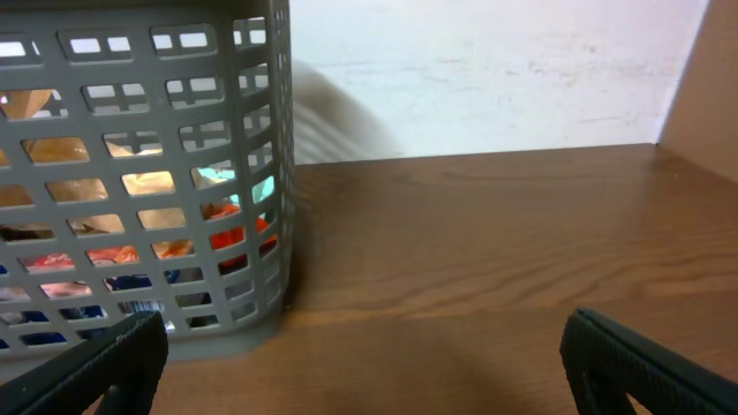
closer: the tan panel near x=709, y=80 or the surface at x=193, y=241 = the surface at x=193, y=241
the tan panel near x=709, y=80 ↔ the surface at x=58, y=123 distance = 30.4 in
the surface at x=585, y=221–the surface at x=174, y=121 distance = 17.6 in
